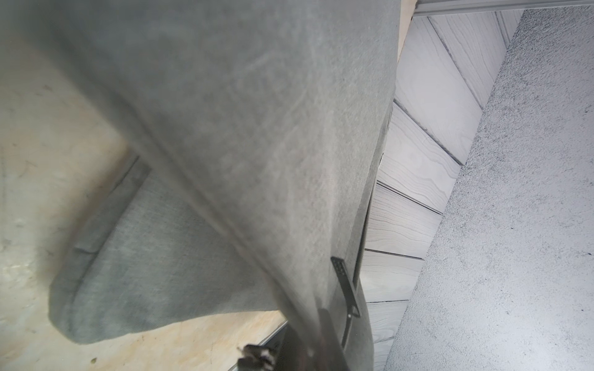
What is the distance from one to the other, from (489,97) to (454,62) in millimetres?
113

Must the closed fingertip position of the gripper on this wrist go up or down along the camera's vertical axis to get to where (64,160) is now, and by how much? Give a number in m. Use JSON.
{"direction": "up", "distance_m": 0.067}

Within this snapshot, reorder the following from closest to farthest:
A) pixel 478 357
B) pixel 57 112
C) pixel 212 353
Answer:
pixel 57 112
pixel 212 353
pixel 478 357

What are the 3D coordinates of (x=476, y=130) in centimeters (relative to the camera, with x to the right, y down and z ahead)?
(42.5, -14.3, 50.3)

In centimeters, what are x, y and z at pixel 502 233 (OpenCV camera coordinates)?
(47.0, 8.9, 48.3)

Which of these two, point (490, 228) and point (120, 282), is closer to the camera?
point (120, 282)

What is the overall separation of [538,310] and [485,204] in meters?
0.231

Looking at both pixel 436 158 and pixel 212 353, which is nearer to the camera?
pixel 212 353

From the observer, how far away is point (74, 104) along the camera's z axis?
108 mm

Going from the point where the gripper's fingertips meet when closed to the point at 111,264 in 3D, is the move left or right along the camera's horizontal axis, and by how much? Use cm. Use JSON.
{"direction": "left", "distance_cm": 10.2}

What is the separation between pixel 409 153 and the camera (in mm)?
556

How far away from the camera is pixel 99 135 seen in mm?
120

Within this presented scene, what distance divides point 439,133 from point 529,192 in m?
0.220

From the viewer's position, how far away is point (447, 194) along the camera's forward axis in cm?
53.7

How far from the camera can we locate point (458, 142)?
517 mm

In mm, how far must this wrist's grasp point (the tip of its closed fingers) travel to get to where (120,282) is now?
102

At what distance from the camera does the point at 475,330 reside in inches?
20.13

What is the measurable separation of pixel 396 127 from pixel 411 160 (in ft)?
0.303

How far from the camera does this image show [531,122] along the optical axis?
45.5cm

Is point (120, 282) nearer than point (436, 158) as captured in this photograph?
Yes

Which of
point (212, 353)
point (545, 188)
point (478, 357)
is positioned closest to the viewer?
point (212, 353)

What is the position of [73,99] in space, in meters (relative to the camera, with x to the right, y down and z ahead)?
(-0.118, -0.045, 0.107)

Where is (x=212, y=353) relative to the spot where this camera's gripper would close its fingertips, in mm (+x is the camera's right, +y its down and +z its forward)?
(-115, 144, 173)

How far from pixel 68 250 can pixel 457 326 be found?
2.417 feet

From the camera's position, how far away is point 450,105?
20.14 inches

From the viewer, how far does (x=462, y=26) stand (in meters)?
0.483

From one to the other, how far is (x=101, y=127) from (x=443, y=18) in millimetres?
683
